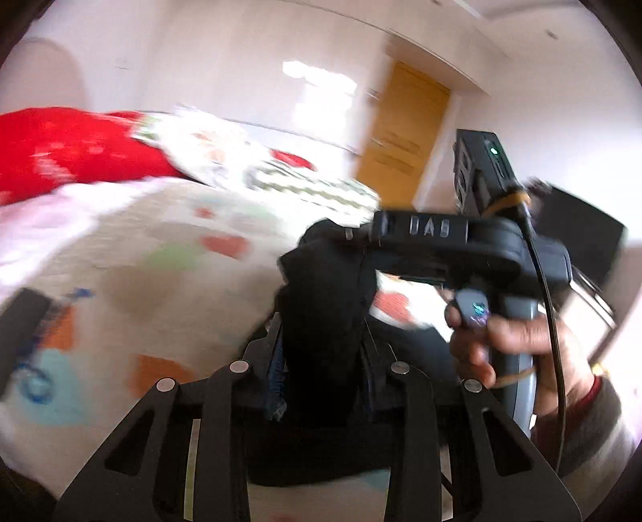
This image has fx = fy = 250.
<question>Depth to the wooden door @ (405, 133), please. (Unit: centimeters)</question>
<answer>272.0 centimeters</answer>
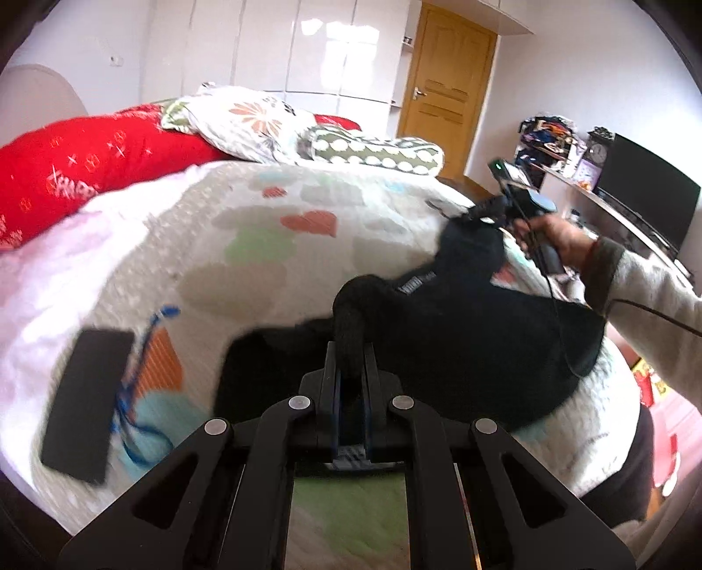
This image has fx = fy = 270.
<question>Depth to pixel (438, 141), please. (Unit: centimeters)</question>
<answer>274.4 centimeters</answer>
